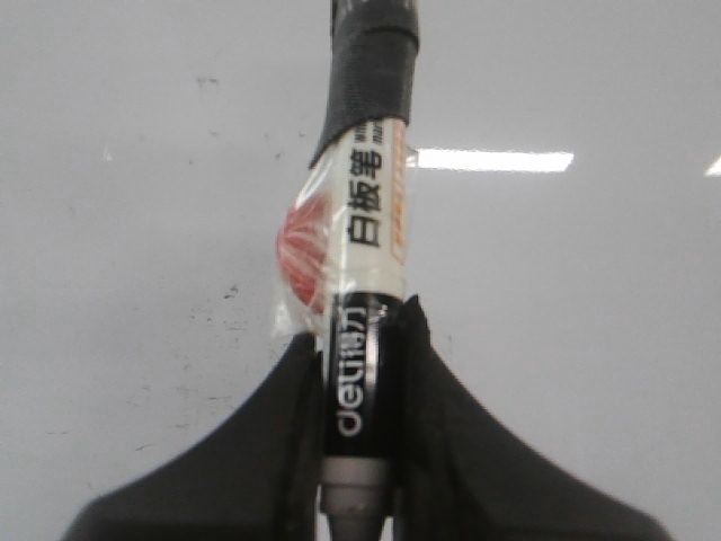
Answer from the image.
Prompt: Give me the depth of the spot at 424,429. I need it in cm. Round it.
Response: 9 cm

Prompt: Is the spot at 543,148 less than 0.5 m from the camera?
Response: yes

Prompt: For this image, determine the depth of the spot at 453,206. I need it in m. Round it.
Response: 0.26 m

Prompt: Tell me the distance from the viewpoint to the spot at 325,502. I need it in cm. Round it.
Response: 10 cm

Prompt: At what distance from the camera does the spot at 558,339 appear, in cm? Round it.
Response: 26 cm

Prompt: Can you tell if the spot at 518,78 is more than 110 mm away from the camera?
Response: yes

